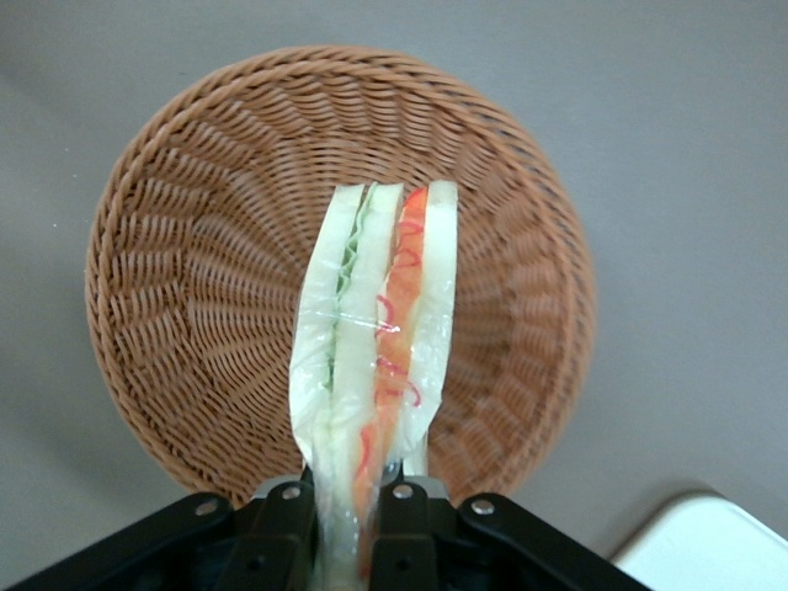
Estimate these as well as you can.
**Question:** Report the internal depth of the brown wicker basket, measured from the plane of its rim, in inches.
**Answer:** 1.9

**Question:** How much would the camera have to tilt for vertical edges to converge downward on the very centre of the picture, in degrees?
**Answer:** 12

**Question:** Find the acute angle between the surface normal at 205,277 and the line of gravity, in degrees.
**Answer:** 2

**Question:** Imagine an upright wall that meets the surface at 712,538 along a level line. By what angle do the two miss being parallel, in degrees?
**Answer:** 89

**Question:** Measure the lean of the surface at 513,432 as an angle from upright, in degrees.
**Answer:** 27

